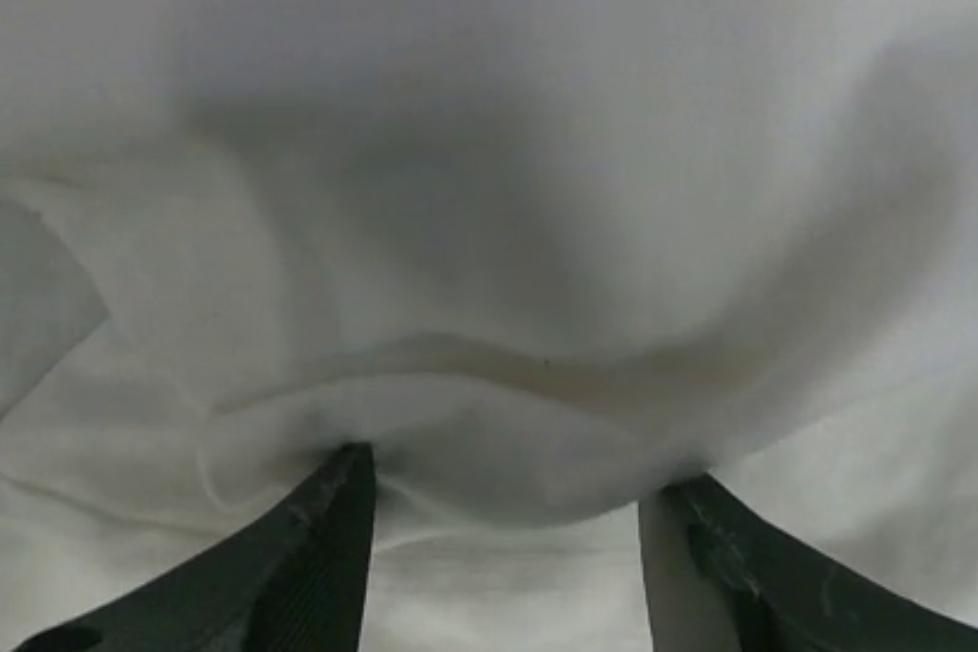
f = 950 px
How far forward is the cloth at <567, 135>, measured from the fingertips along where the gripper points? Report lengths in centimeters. Approximately 2.3 centimeters.
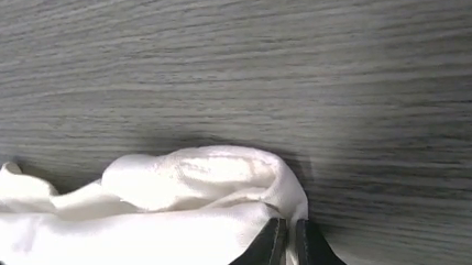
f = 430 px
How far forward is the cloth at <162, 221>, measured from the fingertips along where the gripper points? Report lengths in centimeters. Approximately 1.2 centimeters.
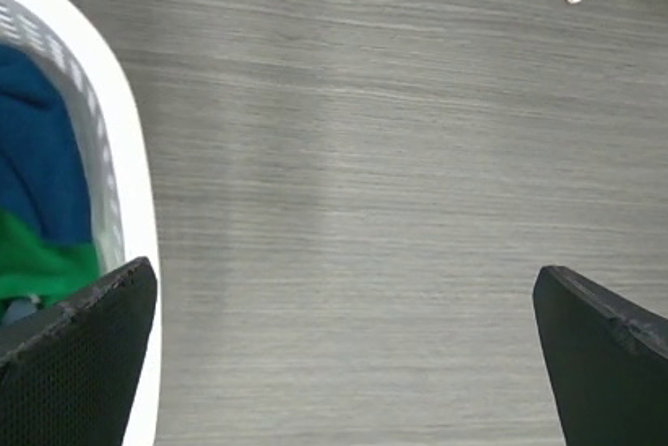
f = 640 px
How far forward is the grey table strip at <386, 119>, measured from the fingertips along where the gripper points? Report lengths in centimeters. Approximately 16.9 centimeters.
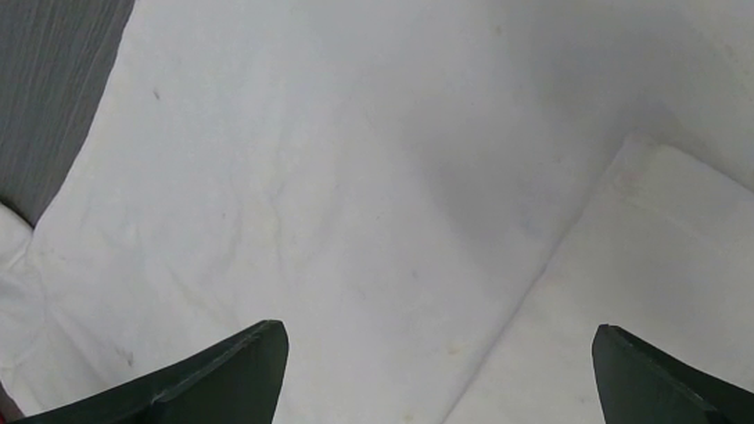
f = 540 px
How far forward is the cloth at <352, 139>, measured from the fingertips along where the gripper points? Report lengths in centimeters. Approximately 11.3 centimeters.
